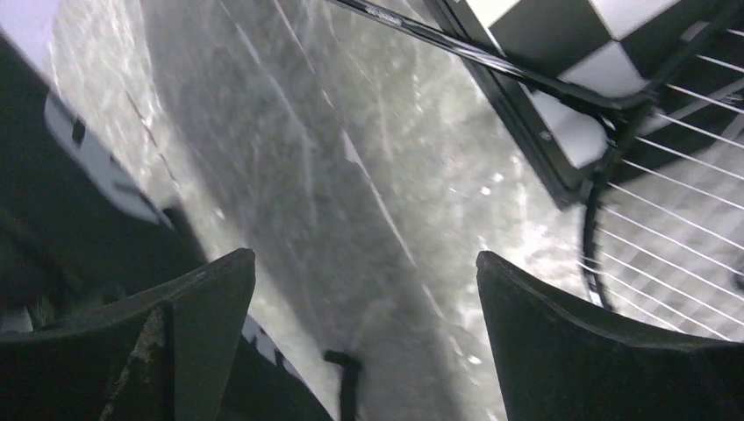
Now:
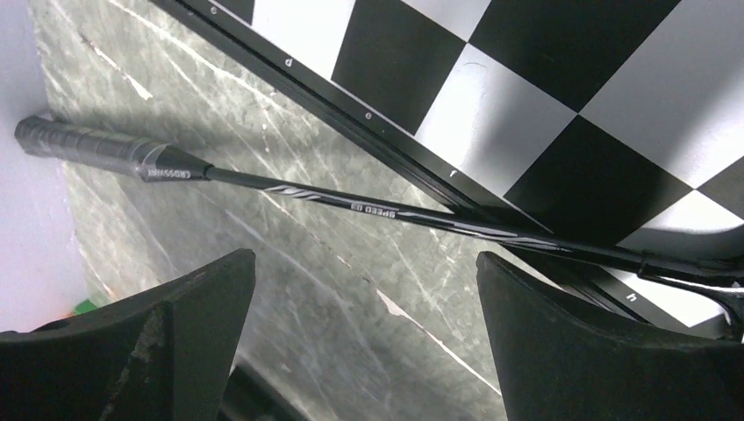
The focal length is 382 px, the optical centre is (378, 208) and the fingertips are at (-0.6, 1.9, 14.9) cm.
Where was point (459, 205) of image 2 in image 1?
[451, 29]
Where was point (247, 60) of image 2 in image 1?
out of view
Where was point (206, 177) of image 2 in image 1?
out of view
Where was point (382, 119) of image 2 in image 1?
out of view
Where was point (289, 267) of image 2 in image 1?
[272, 96]
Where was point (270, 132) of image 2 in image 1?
out of view
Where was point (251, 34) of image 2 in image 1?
out of view
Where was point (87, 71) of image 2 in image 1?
out of view
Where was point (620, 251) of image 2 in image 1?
[555, 82]
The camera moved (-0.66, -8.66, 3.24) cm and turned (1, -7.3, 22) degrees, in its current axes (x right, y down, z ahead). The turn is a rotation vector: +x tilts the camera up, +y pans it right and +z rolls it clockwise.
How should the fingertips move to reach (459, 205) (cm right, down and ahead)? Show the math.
Same point in image 1: (451, 29)
Lens distortion: small
Without the rotation = (451, 29) rotated by (-1, 7.3, -22) degrees = (428, 10)
Disparity in y = 10 - 205 = -195 px
Pixels from centre = 10 - 208 = -198 px
Depth = (focal length × move down - pixels from centre × move ahead) / disparity = (382 × (-8.66) - (-198) × 3.24) / (-195) = (-3308.12 - (-641.52)) / (-195) = -2666.6 / (-195) = 13.7 cm
Right of the camera = (x - centre x) × depth / focal length = (459 - 378) × 13.7 / 382 = 2.9 cm
Down from the camera = (y - centre y) × depth / focal length = (205 - 208) × 13.7 / 382 = -0.1 cm
From the fingertips = (right, down, depth) - fingertips = (2.9, -0.1, 13.7) - (-0.6, 1.9, 14.9) = (3.5, -2.0, -1.2) cm
Would closing now pinch that exact spot? no
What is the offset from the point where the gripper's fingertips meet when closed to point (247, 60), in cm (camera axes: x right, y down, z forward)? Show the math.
Same point in image 1: out of view, so can't triangulate
Depth ≈ 16.3 cm
Right of the camera = (x - centre x) × depth / focal length = (247 - 378) × 16.3 / 382 = -5.6 cm
Down from the camera = (y - centre y) × depth / focal length = (60 - 208) × 16.3 / 382 = -6.3 cm
From the fingertips = (right, down, depth) - fingertips = (-5.6, -6.3, 16.3) - (-0.6, 1.9, 14.9) = (-5.0, -8.2, 1.4) cm
Would closing now pinch that exact spot? no
